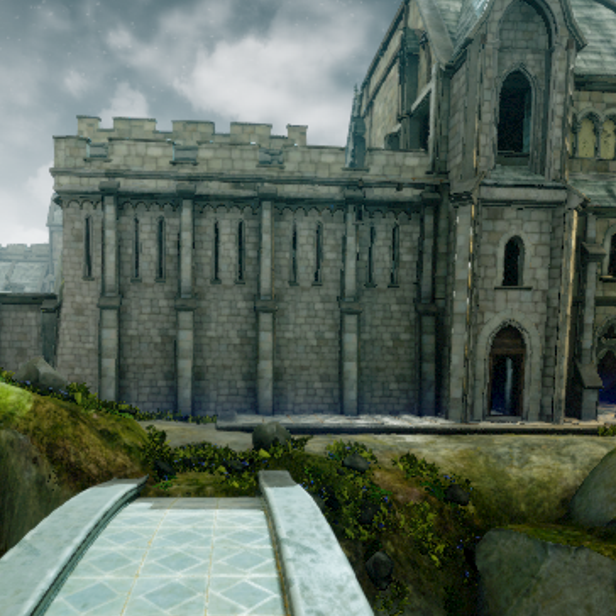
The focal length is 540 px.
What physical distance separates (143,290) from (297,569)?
18044mm

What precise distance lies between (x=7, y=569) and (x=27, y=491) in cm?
537

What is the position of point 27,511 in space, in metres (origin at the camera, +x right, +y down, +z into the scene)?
(-5.47, 3.96, 9.70)

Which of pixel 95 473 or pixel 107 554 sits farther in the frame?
pixel 95 473

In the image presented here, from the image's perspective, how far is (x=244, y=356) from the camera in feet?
72.5

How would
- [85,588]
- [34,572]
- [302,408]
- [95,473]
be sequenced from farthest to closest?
[302,408], [95,473], [85,588], [34,572]

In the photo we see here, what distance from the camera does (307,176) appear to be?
896 inches

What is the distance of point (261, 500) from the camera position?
33.8 feet

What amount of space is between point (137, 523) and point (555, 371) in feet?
59.7

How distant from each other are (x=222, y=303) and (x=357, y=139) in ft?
65.1

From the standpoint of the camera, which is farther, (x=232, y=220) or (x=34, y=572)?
(x=232, y=220)

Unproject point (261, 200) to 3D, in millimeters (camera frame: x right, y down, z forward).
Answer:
(-1951, -4136, 22440)

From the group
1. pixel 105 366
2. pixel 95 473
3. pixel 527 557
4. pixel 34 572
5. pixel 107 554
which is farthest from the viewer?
pixel 105 366

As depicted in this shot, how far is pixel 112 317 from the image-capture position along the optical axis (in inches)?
829

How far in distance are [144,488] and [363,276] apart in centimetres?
1459

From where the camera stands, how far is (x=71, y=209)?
2174 cm

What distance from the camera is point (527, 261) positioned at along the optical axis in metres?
21.8

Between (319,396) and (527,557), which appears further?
(319,396)

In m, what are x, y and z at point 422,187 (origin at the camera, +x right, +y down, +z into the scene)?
(4.53, -4.72, 23.47)

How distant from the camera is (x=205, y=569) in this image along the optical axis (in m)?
6.08

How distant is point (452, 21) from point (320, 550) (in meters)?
26.5

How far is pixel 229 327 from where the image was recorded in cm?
2217

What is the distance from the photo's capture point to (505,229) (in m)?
21.8
